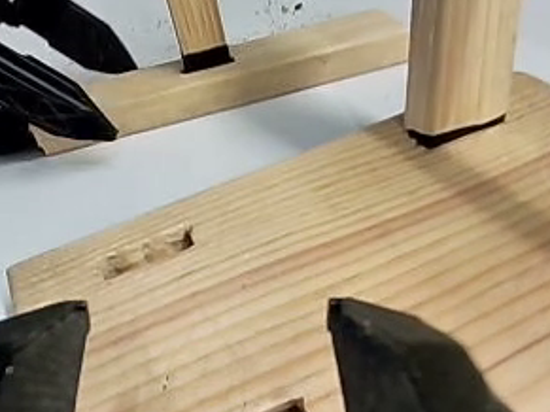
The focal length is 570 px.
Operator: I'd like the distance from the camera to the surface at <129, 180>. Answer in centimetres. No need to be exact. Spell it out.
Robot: Twenty-eight centimetres
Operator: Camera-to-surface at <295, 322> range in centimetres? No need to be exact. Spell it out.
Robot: Seventeen centimetres
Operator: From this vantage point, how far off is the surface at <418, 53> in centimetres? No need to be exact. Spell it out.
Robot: Twenty-two centimetres
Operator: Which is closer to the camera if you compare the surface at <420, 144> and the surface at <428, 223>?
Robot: The surface at <428, 223>
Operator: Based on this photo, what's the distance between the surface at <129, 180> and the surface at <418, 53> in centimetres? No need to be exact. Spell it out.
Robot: Fourteen centimetres
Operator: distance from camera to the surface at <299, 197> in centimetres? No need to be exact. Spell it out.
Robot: Twenty-two centimetres
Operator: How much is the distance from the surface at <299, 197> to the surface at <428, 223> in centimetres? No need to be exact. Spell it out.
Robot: Five centimetres
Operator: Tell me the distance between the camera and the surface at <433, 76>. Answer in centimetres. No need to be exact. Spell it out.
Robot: Twenty-two centimetres
